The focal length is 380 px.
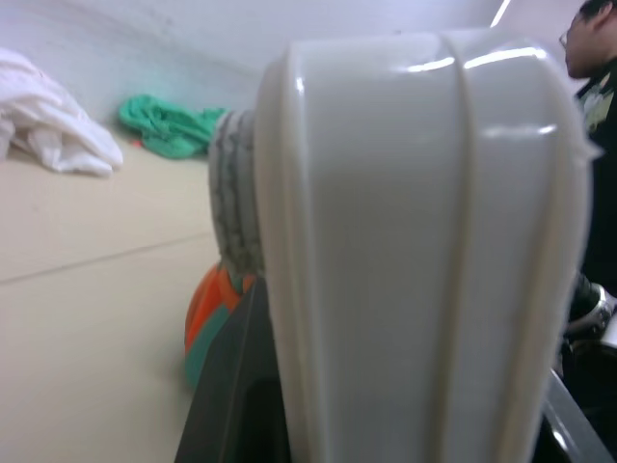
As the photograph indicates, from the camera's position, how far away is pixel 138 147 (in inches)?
26.95

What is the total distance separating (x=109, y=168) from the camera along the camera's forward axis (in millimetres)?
550

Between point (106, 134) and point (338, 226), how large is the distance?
2.080ft

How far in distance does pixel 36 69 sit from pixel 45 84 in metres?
0.02

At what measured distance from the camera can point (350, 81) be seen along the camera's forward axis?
5.0 cm

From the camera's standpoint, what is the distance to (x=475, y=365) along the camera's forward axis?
5.4 cm

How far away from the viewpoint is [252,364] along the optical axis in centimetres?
6.2

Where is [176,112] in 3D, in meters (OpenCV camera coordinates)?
(-0.256, -0.236, 0.740)

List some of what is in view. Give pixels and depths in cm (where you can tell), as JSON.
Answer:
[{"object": "box", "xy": [415, 242], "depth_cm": 5.0}, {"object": "person", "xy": [593, 49]}, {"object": "backpack", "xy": [207, 329]}]

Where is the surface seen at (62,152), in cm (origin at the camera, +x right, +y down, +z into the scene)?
(-33.9, -11.1, 51.8)

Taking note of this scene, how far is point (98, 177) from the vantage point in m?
0.53

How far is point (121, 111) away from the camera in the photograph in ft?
2.37

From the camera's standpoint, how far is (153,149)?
2.305ft

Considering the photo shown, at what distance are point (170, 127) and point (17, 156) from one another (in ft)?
0.90

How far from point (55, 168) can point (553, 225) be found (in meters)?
0.59
